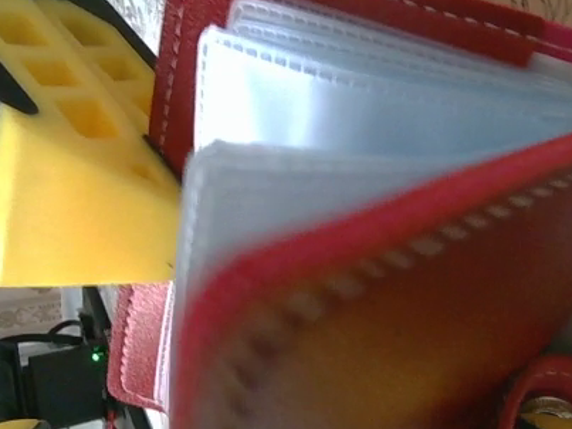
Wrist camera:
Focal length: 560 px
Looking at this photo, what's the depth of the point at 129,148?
approximately 9.9cm
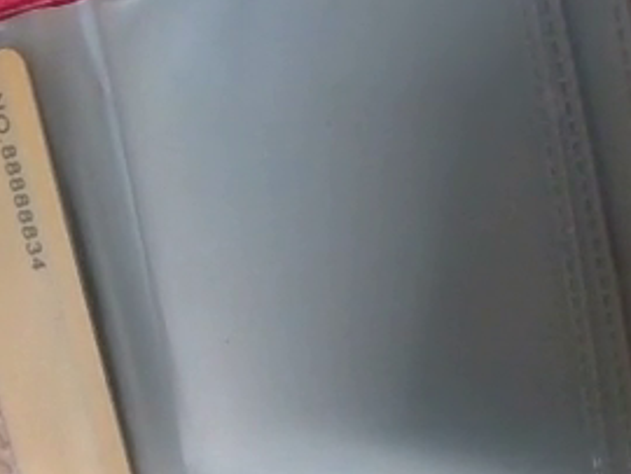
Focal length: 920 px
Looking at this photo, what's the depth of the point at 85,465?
approximately 13.9cm
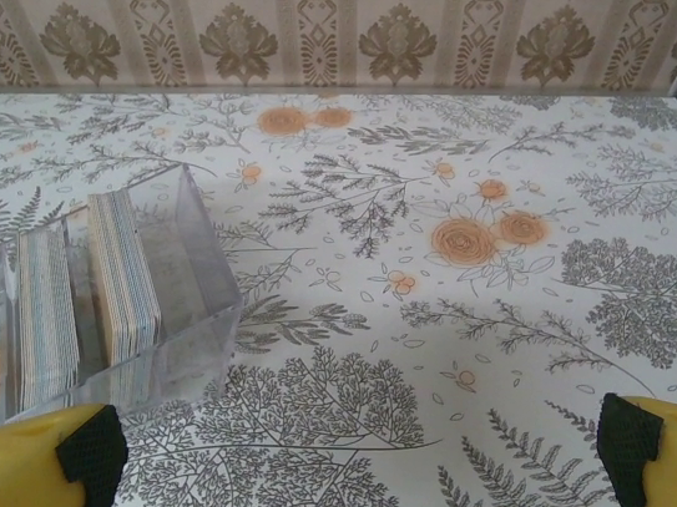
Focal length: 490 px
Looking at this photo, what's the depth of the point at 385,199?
approximately 33.0cm
